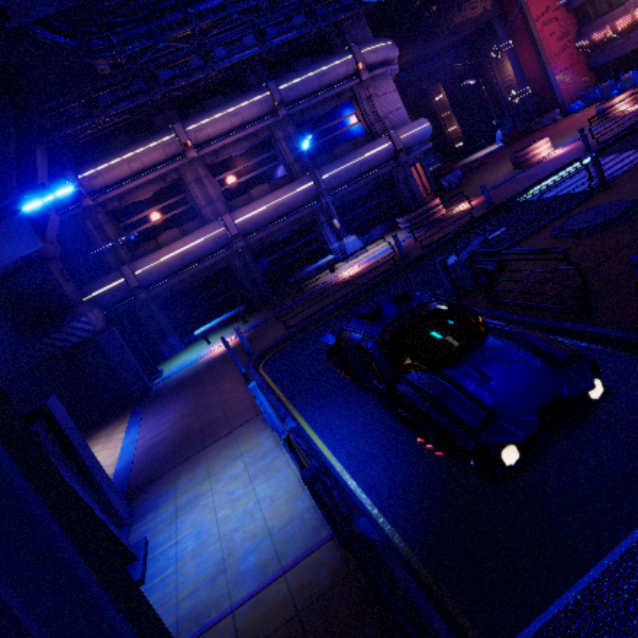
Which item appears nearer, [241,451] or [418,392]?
[418,392]

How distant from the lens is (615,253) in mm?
9429

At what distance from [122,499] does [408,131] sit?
71.1 feet

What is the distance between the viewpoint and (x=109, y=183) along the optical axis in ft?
66.1

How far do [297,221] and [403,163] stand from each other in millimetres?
6441

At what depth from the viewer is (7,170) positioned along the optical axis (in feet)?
52.0

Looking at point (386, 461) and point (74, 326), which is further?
point (74, 326)

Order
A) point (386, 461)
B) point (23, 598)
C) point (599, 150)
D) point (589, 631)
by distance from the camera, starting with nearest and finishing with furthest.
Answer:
point (23, 598)
point (589, 631)
point (386, 461)
point (599, 150)

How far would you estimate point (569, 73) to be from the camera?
3459cm

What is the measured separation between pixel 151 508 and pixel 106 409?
373 inches

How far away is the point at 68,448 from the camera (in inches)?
329

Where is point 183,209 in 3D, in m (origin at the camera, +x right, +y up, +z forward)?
(-6.56, 5.36, 22.09)

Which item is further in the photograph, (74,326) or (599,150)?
(599,150)

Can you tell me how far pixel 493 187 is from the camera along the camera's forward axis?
22.2 metres

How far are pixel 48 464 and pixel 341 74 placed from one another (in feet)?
81.4

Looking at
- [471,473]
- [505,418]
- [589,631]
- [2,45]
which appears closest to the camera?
[589,631]

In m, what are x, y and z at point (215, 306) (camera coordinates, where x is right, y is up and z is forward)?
(-5.18, 0.69, 23.19)

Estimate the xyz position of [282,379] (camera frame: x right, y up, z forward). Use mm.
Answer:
(-1000, -1584, 12754)

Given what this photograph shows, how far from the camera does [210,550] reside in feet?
23.1

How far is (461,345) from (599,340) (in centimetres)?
257

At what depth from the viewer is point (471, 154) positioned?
43.2 meters

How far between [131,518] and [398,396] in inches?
236

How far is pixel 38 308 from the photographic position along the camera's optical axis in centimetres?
1707
